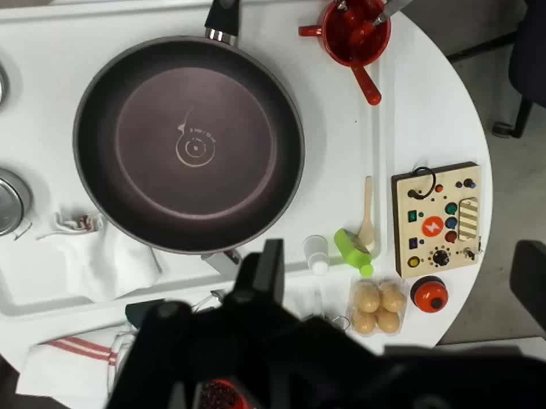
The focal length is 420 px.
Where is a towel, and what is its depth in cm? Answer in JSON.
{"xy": [112, 266], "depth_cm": 66.3}
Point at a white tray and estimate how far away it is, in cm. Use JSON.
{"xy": [51, 43], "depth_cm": 55.1}
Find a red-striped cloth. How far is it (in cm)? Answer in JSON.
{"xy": [71, 367], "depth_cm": 71.1}
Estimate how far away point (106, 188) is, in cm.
60.5
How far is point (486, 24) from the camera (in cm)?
136.8
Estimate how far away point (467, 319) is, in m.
1.836
